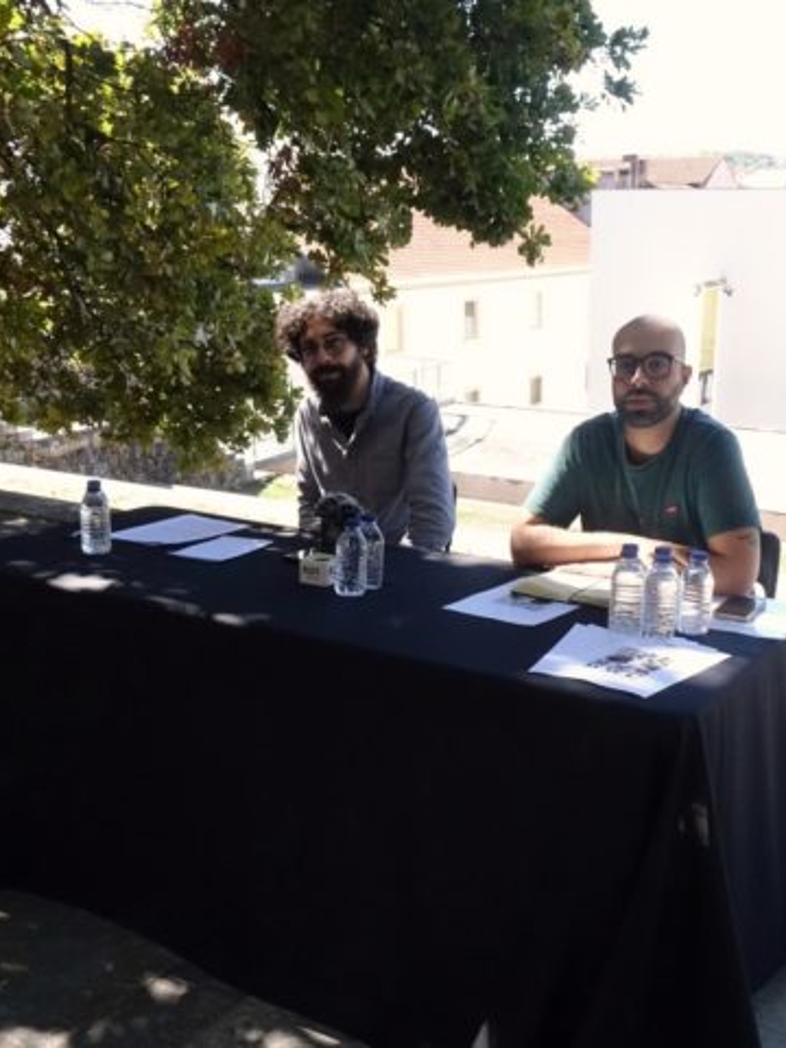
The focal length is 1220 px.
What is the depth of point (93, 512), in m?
2.81
